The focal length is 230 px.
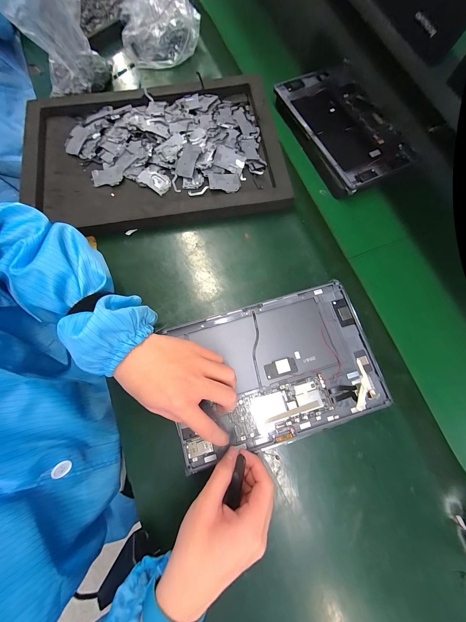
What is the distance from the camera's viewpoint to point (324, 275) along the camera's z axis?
0.346 metres

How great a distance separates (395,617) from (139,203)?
609 millimetres

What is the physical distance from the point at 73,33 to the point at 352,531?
82.7 centimetres

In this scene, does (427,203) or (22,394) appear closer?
(22,394)

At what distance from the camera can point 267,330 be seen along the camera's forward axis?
0.303m

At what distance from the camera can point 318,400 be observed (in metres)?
0.278

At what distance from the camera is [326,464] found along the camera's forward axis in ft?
0.944

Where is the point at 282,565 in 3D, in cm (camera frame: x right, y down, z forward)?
(5.6, 29.2, 26.2)

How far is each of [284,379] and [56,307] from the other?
0.260 m

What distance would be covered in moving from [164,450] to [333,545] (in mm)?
226

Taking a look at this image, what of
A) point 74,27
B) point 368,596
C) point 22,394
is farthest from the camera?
point 74,27

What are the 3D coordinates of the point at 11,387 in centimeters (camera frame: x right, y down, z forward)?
(-21.0, 7.3, 21.6)

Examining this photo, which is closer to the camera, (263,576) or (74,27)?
(263,576)

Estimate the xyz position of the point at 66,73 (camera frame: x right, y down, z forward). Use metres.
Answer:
(-0.295, -0.422, 0.404)

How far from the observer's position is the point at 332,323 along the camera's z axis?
0.305 meters

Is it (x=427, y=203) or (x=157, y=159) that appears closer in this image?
(x=157, y=159)

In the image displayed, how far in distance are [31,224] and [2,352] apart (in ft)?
0.445

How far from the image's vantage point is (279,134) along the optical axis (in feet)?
1.378

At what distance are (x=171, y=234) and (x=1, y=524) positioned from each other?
0.371 m

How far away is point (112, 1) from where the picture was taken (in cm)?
45.4

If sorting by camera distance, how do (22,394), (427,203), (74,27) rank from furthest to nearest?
1. (427,203)
2. (74,27)
3. (22,394)

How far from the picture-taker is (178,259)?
351 mm

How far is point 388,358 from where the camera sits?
1.042 ft
